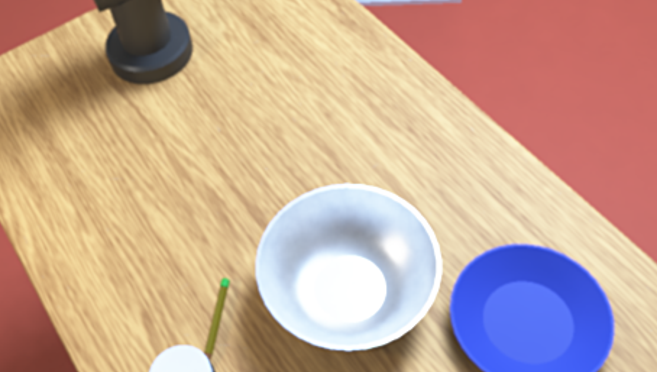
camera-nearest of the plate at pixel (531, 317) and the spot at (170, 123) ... the plate at pixel (531, 317)
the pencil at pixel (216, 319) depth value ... 34.0 inches
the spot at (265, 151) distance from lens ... 39.3 inches
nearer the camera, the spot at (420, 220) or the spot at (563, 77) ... the spot at (420, 220)
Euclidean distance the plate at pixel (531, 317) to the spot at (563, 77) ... 57.1 inches
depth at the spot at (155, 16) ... 40.0 inches
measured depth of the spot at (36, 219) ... 37.7 inches
